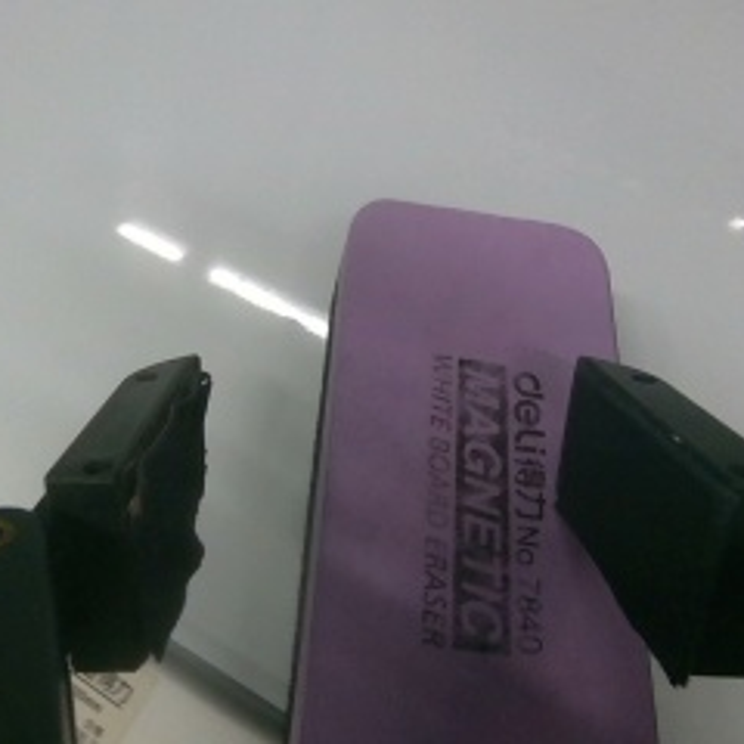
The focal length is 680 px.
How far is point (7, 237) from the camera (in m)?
0.174
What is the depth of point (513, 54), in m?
0.186
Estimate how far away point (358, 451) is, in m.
0.115
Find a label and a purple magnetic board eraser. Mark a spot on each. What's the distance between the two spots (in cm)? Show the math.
Label: pixel (485, 441), depth ≈ 11.5 cm
Purple magnetic board eraser: pixel (466, 643), depth ≈ 10.1 cm
Difference across the image ≈ 3.0 cm
Depth difference = 11.5 - 10.1 = 1.4 cm
Distance = sqrt(difference across the image^2 + depth difference^2) = sqrt(3.0^2 + 1.4^2) = 3.3 cm
